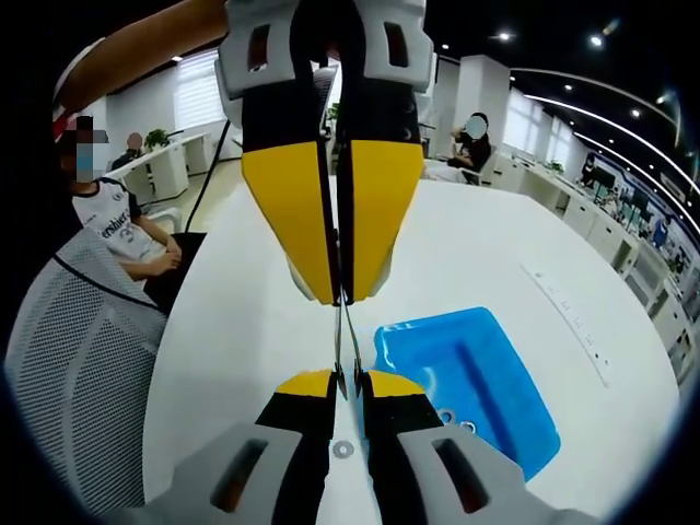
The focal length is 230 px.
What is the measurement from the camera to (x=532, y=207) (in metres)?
0.678

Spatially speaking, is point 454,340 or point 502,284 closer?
point 454,340

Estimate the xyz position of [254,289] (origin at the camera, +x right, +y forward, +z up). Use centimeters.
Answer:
(-12.2, 27.0, -2.8)

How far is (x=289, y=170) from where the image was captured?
0.053 meters

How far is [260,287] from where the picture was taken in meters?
0.275

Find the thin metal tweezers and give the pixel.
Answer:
(338, 334)

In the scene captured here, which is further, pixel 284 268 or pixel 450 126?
pixel 450 126

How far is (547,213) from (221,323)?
106.3 cm

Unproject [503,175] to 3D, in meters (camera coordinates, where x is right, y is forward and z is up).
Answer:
(2.106, 2.536, 1.275)

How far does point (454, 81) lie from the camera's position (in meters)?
2.999

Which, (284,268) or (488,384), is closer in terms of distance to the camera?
(488,384)

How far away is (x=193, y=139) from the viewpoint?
2593mm

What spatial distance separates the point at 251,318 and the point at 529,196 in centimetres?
332.0

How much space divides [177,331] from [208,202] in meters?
2.642

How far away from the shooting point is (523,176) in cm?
213.8

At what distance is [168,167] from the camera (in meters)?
2.164

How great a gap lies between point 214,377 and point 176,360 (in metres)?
0.054

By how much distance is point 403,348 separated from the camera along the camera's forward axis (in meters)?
0.196
